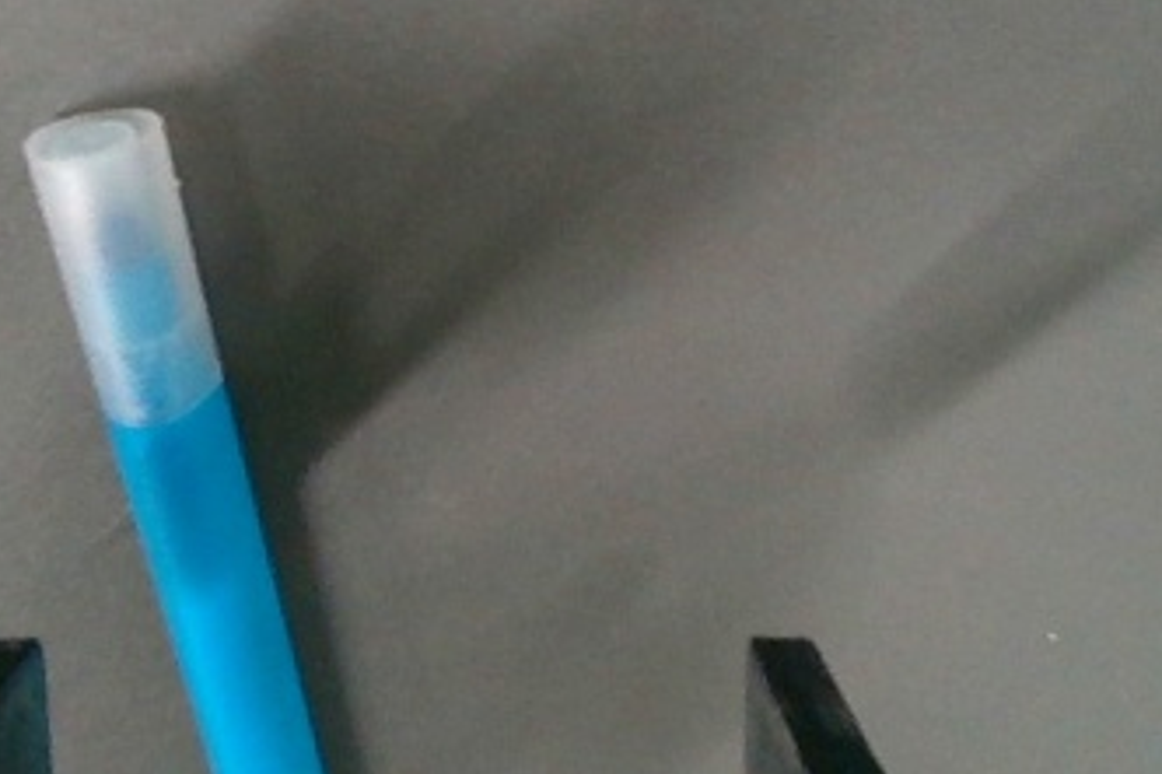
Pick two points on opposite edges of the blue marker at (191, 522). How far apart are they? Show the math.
Real span ~ 1.5 cm
Opposite edges: (143, 535), (258, 506)
Span in the image = sqrt((258 - 143)**2 + (535 - 506)**2) = 119 px
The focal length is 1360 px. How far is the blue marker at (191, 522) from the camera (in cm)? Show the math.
Depth = focal length * real span / span in the image = 1360 * 1.5 / 119 = 17.1 cm
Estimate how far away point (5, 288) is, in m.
0.165
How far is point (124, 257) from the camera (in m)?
0.153
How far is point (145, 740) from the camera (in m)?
0.199
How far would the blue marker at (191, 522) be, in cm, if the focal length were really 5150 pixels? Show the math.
Depth = focal length * real span / span in the image = 5150 * 1.5 / 119 = 64.9 cm
